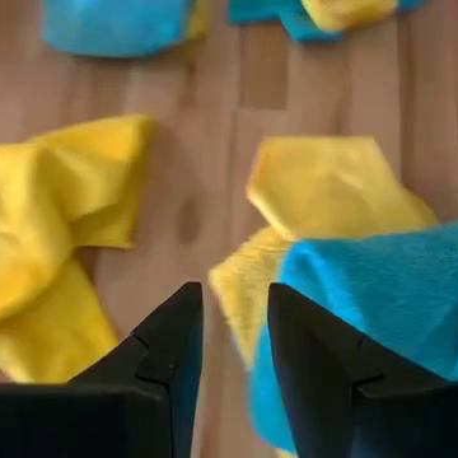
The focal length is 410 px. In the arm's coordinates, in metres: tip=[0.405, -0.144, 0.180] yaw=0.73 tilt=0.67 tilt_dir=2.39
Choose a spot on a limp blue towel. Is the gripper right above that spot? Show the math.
Limp blue towel: at (430, 288)
Spot straight below the gripper: (238, 340)
Gap right in the picture ≈ 0.094 m
Gap up in the picture ≈ 0.020 m
Picture right, in the arm's axes = (cos(yaw), sin(yaw)) = (cos(0.73), sin(0.73)) = (0.745, 0.667)
Picture up, in the arm's axes = (-sin(yaw), cos(yaw)) = (-0.667, 0.745)
Move = gap right · picture right + gap up · picture up = 0.094 · (0.745, 0.667) + 0.020 · (-0.667, 0.745) = (0.057, 0.078) m
Target = tip + move = (0.405, -0.144) + (0.057, 0.078) = (0.462, -0.066) m
Distance to move = √(0.057² + 0.078²) = 0.097 m
Lined up (within 0.02 m)? 0.097 ≥ 0.02, so no
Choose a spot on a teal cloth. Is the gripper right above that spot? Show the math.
Teal cloth: at (90, 27)
Spot straight below the gripper: (238, 340)
Gap right in the picture ≈ -0.112 m
Gap up in the picture ≈ 0.248 m
Picture right, in the arm's axes = (cos(yaw), sin(yaw)) = (cos(0.73), sin(0.73)) = (0.745, 0.667)
Picture up, in the arm's axes = (-sin(yaw), cos(yaw)) = (-0.667, 0.745)
Move = gap right · picture right + gap up · picture up = -0.112 · (0.745, 0.667) + 0.248 · (-0.667, 0.745) = (-0.249, 0.110) m
Target = tip + move = (0.405, -0.144) + (-0.249, 0.110) = (0.156, -0.034) m
Distance to move = √((-0.249)² + 0.110²) = 0.272 m
Lined up (within 0.02 m)? 0.272 ≥ 0.02, so no
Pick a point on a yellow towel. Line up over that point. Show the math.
Yellow towel: at (325, 190)
Spot straight below the gripper: (238, 340)
Gap right in the picture ≈ 0.057 m
Gap up in the picture ≈ 0.091 m
Picture right, in the arm's axes = (cos(yaw), sin(yaw)) = (cos(0.73), sin(0.73)) = (0.745, 0.667)
Picture up, in the arm's axes = (-sin(yaw), cos(yaw)) = (-0.667, 0.745)
Move = gap right · picture right + gap up · picture up = 0.057 · (0.745, 0.667) + 0.091 · (-0.667, 0.745) = (-0.018, 0.106) m
Target = tip + move = (0.405, -0.144) + (-0.018, 0.106) = (0.387, -0.038) m
Distance to move = √((-0.018)² + 0.106²) = 0.108 m
Lined up before moving (within 0.02 m)? 0.108 ≥ 0.02, so no
